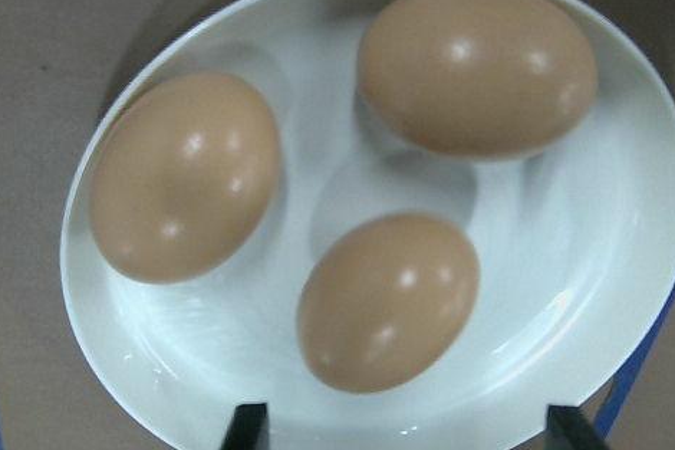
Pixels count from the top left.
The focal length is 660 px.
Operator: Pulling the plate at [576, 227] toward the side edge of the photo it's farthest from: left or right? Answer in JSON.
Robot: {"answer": "left"}
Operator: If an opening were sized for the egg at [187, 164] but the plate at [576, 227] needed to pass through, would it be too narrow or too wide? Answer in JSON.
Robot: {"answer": "too narrow"}
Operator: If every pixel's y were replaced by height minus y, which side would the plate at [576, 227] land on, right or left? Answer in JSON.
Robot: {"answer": "right"}
